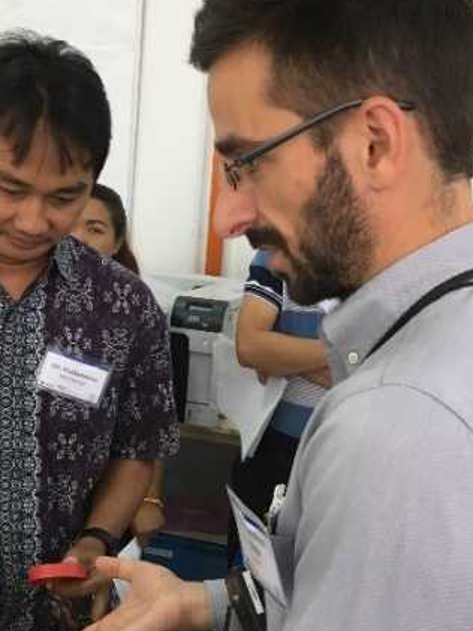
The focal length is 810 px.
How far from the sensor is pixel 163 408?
137 centimetres

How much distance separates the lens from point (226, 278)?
2.93 meters

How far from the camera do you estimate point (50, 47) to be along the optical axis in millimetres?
1161

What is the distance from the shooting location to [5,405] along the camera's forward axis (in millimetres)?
1155

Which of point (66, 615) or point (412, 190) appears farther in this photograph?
point (66, 615)

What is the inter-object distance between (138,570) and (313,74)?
2.17 feet

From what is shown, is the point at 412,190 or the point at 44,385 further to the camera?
the point at 44,385

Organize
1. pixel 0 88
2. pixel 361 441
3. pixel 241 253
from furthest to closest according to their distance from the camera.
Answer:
pixel 241 253, pixel 0 88, pixel 361 441

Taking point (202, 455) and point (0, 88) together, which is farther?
point (202, 455)

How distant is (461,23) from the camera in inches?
26.8

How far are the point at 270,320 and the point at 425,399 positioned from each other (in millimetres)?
1590

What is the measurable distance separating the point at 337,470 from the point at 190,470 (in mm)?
2307

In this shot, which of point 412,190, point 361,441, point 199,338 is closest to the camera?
point 361,441

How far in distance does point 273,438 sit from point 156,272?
3.61ft

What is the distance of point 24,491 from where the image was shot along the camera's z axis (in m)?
1.17

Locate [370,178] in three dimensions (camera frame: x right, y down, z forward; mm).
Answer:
(106, -107, 646)

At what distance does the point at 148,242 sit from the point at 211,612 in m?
2.24

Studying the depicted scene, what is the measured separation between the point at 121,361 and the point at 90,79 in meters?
0.42

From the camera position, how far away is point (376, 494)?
519mm

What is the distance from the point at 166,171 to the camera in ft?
9.99

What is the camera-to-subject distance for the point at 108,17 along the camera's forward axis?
2.99 meters

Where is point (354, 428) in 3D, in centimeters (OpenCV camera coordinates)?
(8, 8, 55)

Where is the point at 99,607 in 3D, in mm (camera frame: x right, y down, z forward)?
(-211, 450, 1215)
